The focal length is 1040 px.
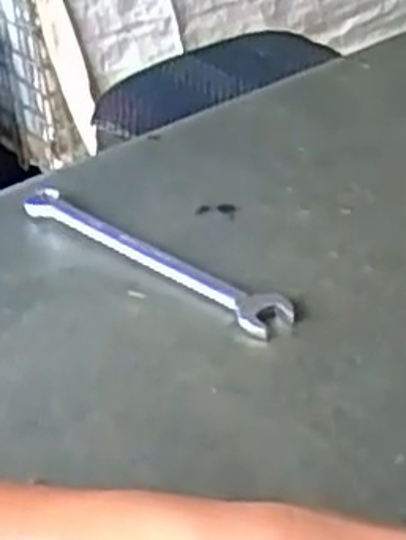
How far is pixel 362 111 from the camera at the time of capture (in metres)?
0.604

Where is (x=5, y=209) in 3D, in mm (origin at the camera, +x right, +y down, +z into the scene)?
(-106, -33, 556)

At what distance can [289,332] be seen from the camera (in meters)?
0.473

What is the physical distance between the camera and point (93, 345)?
48.0 cm

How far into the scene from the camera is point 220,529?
0.278 metres

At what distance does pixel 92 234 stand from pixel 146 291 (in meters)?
0.052

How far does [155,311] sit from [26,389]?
0.237 feet

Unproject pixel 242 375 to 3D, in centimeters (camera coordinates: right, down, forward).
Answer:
(1.7, 4.6, 45.6)

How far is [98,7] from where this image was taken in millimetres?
1466

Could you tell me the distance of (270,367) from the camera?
0.458m

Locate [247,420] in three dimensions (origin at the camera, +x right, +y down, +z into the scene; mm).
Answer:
(18, 63, 438)

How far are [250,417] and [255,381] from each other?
0.066 feet

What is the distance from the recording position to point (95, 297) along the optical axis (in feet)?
1.658

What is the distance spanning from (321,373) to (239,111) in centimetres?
22.1

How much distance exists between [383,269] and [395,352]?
5.7 centimetres

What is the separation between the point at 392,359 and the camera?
449mm

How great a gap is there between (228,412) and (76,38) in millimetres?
1080

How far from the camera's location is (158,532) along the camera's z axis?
0.922 feet
